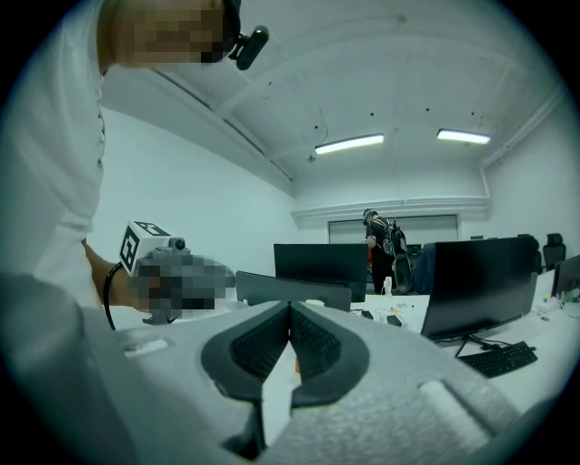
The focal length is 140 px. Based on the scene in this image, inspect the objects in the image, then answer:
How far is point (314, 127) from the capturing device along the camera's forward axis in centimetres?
236.7

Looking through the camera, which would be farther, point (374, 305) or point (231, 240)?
point (231, 240)

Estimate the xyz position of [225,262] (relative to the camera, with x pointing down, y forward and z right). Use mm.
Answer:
(439, 1884, -952)

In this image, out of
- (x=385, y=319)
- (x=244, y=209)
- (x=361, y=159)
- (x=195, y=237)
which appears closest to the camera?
(x=385, y=319)

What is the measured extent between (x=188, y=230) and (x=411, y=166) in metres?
4.75

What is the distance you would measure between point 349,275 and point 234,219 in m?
1.87

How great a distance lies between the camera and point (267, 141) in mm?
2812

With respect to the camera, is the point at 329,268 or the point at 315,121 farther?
the point at 315,121

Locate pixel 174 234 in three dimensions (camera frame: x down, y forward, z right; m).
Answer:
(0.020, 1.280, -1.301)

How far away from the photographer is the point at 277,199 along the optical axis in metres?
3.23

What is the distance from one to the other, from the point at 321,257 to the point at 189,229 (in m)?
1.54

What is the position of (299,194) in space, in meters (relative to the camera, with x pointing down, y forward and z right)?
(-1.176, 4.133, 0.293)

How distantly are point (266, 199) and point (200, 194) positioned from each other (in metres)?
1.46

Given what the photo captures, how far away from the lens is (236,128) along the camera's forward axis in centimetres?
224.0

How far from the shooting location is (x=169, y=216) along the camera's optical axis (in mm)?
1238

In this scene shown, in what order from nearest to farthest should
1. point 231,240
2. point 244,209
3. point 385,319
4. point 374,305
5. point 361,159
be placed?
1. point 385,319
2. point 374,305
3. point 231,240
4. point 244,209
5. point 361,159

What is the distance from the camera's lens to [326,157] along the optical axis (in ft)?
10.68

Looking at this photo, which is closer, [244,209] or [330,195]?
[244,209]

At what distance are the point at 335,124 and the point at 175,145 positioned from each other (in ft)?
8.89

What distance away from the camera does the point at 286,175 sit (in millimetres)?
3983

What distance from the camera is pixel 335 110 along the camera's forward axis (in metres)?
1.92

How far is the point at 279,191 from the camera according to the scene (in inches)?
131.38

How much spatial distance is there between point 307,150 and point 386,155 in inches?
80.13
